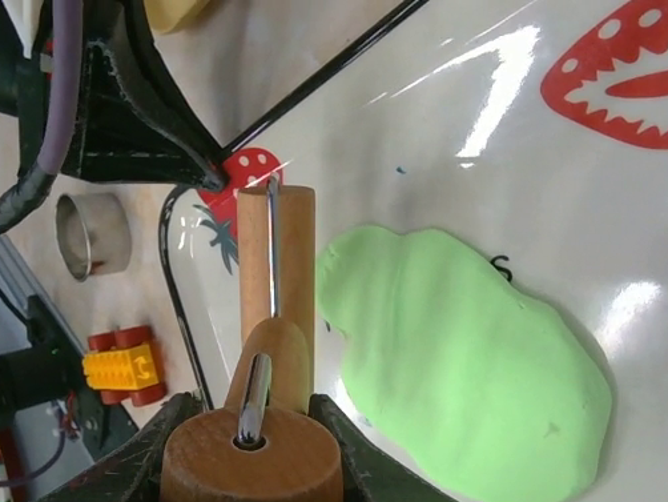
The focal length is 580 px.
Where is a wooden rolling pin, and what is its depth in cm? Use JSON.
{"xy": [252, 489], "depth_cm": 8.1}
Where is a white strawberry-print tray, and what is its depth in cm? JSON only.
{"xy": [588, 132], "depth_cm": 18.5}
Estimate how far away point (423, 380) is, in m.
0.258
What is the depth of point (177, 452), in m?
0.091
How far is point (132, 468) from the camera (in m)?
0.089
